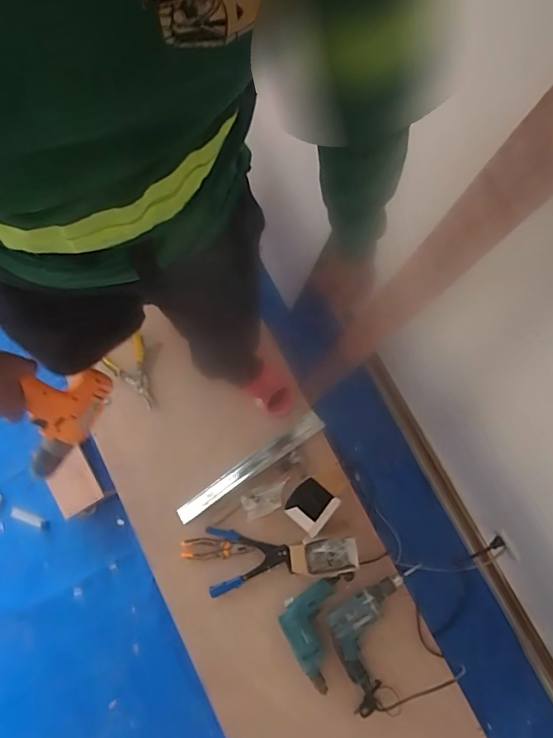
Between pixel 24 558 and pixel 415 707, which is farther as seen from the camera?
pixel 24 558

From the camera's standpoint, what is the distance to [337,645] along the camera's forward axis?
120.4 cm

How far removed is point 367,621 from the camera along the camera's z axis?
119.3cm

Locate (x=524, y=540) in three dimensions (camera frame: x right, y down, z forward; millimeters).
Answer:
(807, 557, 1529)

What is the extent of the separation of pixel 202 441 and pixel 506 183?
3.204ft

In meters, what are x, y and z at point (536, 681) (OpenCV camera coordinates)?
(0.942, 1.134, 1.705)

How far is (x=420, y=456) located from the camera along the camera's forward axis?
1.91m

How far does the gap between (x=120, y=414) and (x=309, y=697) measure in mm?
888

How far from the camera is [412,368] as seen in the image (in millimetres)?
1844

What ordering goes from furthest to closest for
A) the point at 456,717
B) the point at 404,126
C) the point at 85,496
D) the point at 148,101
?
the point at 85,496 > the point at 456,717 > the point at 404,126 > the point at 148,101

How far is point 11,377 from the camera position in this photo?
1.870ft

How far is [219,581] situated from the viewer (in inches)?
49.31

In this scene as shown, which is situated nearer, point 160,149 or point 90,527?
point 160,149

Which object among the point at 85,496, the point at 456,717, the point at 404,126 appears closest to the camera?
the point at 404,126

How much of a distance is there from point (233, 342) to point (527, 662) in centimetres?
174.9

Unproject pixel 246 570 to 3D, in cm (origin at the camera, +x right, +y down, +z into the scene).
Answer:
(-8.1, 54.0, 125.6)

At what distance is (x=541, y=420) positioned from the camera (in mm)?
1453

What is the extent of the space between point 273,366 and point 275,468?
11.37 inches

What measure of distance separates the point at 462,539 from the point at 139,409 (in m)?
1.32

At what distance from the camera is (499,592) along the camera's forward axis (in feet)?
5.73

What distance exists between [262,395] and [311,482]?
27.7 cm

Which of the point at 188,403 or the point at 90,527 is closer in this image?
the point at 188,403

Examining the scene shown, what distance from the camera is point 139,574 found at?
6.233 feet
